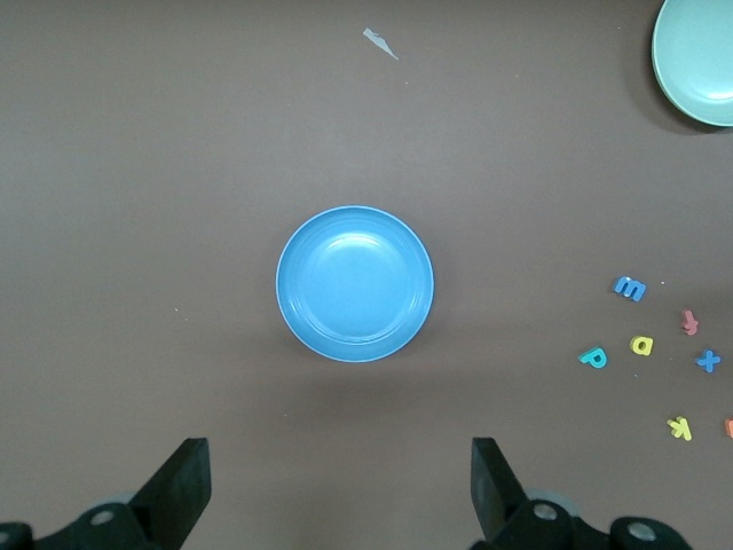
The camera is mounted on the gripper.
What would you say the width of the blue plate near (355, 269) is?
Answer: 7.8 inches
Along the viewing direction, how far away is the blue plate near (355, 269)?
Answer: 22.6 inches
